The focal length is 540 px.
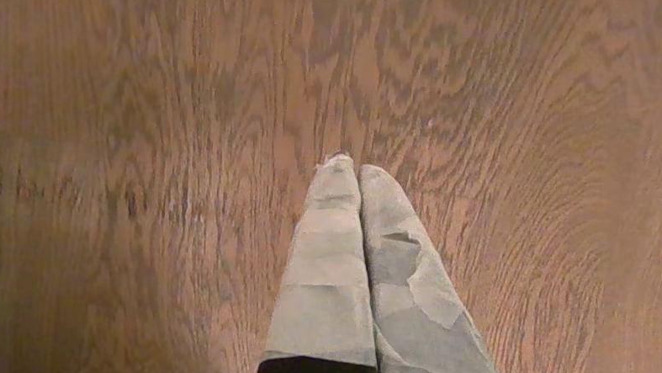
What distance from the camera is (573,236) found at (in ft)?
1.897

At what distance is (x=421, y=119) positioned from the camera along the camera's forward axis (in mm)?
547

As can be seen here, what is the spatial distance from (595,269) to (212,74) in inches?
17.63

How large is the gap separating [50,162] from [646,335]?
0.659 meters

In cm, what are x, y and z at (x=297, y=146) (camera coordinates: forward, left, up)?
(54.1, 3.4, 4.0)

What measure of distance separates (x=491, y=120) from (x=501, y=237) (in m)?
0.122

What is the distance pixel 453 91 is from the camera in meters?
0.547

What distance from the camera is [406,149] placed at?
55.0 cm

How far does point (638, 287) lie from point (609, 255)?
0.167ft

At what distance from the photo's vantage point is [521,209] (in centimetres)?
56.9

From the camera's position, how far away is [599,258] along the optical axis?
23.01 inches

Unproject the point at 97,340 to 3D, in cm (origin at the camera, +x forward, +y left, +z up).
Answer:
(55.1, 24.7, -16.3)

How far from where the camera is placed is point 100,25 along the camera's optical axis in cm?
51.5

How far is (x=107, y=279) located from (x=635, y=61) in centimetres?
58.1

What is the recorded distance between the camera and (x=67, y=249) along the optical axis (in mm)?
537

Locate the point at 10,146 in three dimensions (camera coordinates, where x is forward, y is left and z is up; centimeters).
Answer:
(52.2, 31.9, 4.0)

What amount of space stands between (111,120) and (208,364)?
27.1 cm

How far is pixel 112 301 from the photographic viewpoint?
547 mm
